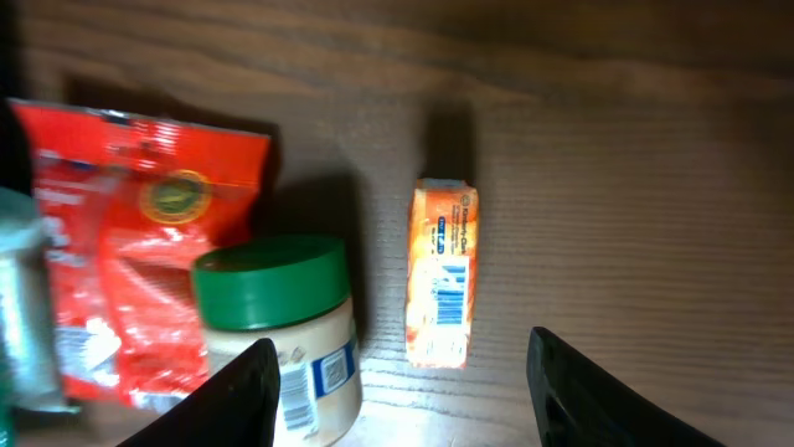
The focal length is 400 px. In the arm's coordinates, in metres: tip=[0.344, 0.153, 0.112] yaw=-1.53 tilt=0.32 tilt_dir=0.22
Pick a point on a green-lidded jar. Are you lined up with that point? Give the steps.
Green-lidded jar: at (271, 284)
Spot straight below the gripper: (403, 290)
Error right in the picture ≈ -0.049 m
Error up in the picture ≈ 0.005 m
Picture right, in the arm's axes = (cos(yaw), sin(yaw)) = (cos(-1.53), sin(-1.53)) = (0.041, -0.999)
Picture up, in the arm's axes = (-sin(yaw), cos(yaw)) = (0.999, 0.041)
Move = error right × picture right + error up × picture up = -0.049 × (0.041, -0.999) + 0.005 × (0.999, 0.041) = (0.003, 0.049) m
Goal = tip + move = (0.344, 0.153) + (0.003, 0.049) = (0.347, 0.202) m
Length of the move = √(0.003² + 0.049²) = 0.049 m
Lined up (within 0.02 m)? 0.049 ≥ 0.02, so no
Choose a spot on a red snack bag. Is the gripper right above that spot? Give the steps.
Red snack bag: at (147, 180)
Spot straight below the gripper: (403, 290)
Error right in the picture ≈ -0.119 m
Error up in the picture ≈ 0.043 m
Picture right, in the arm's axes = (cos(yaw), sin(yaw)) = (cos(-1.53), sin(-1.53)) = (0.041, -0.999)
Picture up, in the arm's axes = (-sin(yaw), cos(yaw)) = (0.999, 0.041)
Move = error right × picture right + error up × picture up = -0.119 × (0.041, -0.999) + 0.043 × (0.999, 0.041) = (0.038, 0.121) m
Goal = tip + move = (0.344, 0.153) + (0.038, 0.121) = (0.382, 0.274) m
Length of the move = √(0.038² + 0.121²) = 0.127 m
Lined up (within 0.02 m)? 0.127 ≥ 0.02, so no
